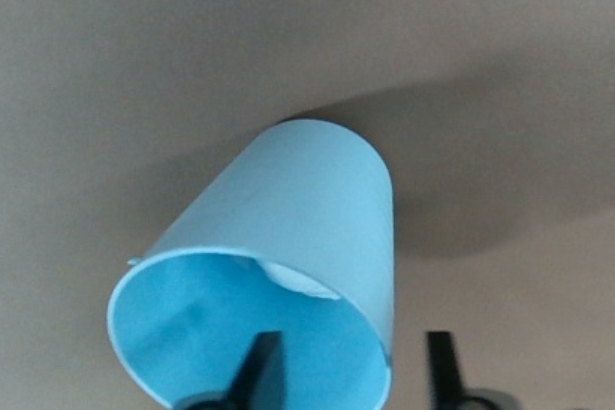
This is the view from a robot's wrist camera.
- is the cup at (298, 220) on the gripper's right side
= No
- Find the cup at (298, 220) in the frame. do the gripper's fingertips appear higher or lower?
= Lower
